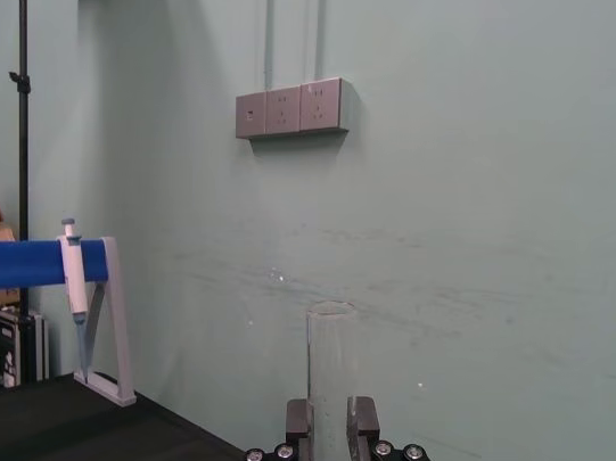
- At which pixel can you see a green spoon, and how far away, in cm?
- I don't see a green spoon.
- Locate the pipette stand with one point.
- column 95, row 261
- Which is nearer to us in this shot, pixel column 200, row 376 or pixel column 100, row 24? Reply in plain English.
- The nearer one is pixel column 200, row 376.
